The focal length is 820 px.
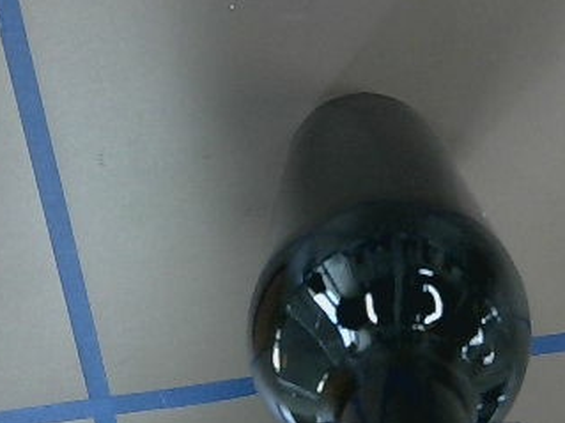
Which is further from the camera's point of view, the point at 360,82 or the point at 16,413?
the point at 16,413

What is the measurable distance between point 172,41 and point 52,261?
0.366 ft

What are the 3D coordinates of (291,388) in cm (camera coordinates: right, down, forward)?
(0.2, 4.3, 20.2)

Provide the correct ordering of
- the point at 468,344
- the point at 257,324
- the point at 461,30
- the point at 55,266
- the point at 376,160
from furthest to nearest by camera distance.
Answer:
the point at 55,266, the point at 461,30, the point at 376,160, the point at 257,324, the point at 468,344

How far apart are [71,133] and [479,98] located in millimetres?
172

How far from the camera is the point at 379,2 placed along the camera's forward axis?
0.330 metres

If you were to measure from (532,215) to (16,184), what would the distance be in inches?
8.82

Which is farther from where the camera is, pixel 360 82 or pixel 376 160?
pixel 360 82

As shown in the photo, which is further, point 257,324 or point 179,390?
point 179,390

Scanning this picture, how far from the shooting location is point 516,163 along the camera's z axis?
352mm

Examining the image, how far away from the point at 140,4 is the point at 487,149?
0.515 ft

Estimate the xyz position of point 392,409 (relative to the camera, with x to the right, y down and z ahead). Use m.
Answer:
(0.022, 0.039, 0.162)

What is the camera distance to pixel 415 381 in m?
0.170

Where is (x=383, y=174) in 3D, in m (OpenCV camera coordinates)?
(0.029, -0.011, 0.235)

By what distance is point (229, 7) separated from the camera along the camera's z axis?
33.2cm

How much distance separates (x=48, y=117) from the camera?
348 mm

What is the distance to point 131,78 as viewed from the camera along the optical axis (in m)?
0.342

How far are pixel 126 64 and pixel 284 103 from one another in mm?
66

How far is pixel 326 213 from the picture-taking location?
8.52 inches

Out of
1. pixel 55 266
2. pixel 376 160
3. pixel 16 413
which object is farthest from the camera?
pixel 16 413

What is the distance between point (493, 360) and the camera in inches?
7.73

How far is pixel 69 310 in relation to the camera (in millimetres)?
378

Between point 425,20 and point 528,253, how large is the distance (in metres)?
0.117
